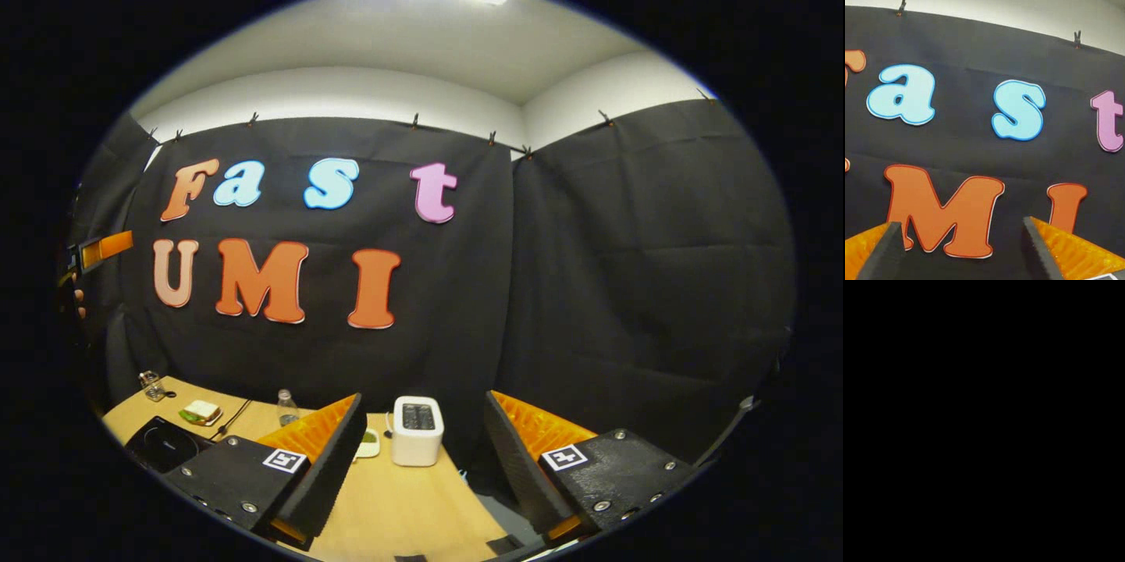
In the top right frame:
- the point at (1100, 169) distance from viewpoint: 730 mm
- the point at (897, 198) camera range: 605 mm
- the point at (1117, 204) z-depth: 721 mm
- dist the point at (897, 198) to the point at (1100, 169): 592 mm
